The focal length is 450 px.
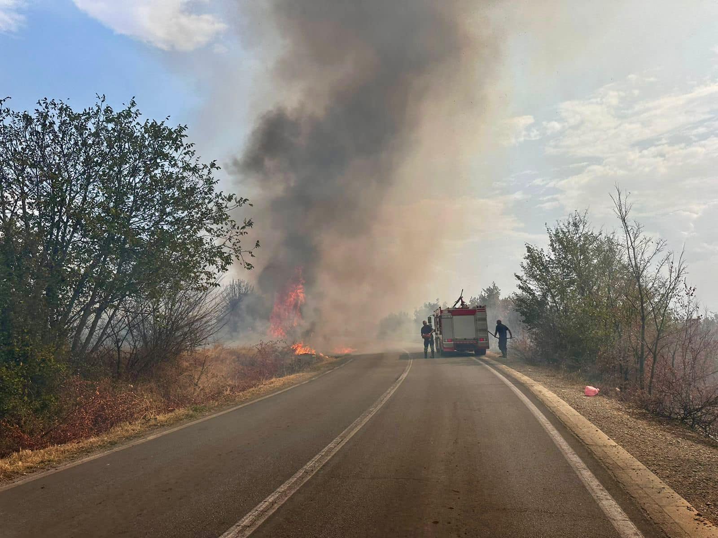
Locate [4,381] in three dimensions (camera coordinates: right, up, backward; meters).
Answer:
(-5.55, -1.76, -7.05)

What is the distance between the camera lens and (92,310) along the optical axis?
1000cm

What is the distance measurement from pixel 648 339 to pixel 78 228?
619 inches

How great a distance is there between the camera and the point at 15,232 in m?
8.27

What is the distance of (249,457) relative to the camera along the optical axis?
5742mm

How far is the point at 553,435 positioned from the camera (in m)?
6.49

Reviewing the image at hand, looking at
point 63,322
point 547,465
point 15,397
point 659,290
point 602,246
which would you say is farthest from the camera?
point 602,246

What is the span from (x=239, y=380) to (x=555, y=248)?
13967 mm

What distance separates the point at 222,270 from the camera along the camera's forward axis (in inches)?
444

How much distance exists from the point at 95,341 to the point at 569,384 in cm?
1281

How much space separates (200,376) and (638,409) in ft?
38.4

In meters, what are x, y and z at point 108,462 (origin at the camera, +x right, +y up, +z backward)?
(-3.24, -2.51, -5.82)

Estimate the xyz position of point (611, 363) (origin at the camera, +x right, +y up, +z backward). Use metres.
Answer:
(8.17, -3.05, -14.56)

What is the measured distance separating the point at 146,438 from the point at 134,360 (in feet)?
19.3

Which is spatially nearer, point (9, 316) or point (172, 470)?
point (172, 470)

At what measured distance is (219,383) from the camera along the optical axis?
14344 mm

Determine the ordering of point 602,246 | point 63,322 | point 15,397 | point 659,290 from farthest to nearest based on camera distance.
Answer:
point 602,246, point 659,290, point 63,322, point 15,397

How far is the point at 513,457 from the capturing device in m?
5.47

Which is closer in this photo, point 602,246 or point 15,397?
point 15,397

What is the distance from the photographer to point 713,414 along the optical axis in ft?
27.5

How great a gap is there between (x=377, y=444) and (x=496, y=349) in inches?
1502

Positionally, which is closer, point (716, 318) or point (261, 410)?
point (261, 410)

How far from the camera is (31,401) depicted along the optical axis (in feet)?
24.7
